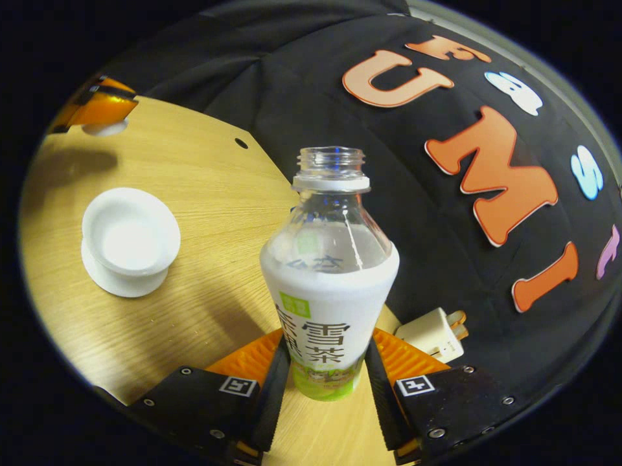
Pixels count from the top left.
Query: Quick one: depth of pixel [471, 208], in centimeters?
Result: Maybe 41.0 centimeters.
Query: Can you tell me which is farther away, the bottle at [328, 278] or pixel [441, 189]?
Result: My answer is pixel [441, 189].
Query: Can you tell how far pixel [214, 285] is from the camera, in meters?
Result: I'd estimate 0.233 meters.
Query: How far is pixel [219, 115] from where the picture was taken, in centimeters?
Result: Looks like 59.0 centimeters.
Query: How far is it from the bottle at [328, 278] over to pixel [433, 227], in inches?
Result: It's about 20.2 inches.
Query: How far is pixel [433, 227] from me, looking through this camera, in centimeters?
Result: Roughly 47.0 centimeters from the viewpoint.
